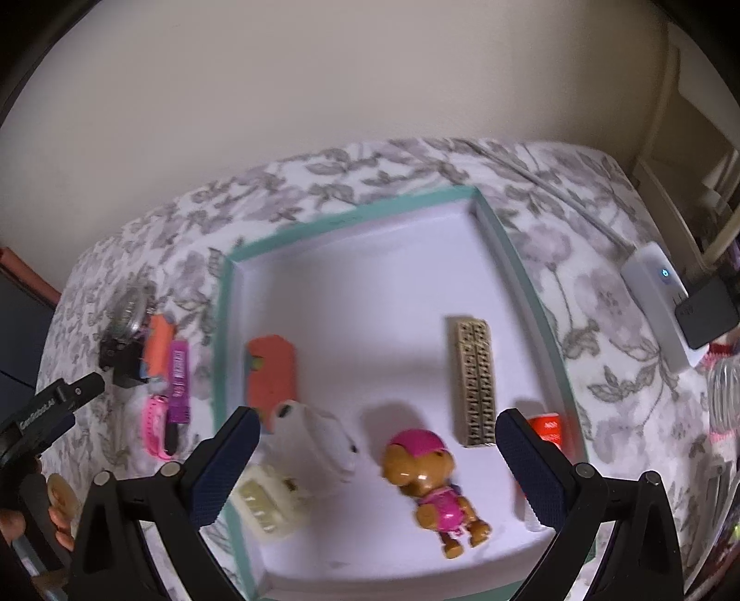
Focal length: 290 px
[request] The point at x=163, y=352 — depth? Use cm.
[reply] Its depth is about 22.4 centimetres.
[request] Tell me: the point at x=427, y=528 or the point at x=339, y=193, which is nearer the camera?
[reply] It's the point at x=427, y=528.
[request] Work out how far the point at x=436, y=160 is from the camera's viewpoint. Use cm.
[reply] Its depth is about 27.3 centimetres.
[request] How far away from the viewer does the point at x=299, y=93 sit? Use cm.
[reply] 25.4 centimetres, roughly.
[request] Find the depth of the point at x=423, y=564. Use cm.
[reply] About 13.3 centimetres from the camera.
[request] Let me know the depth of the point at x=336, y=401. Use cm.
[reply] Depth: 18.8 centimetres.
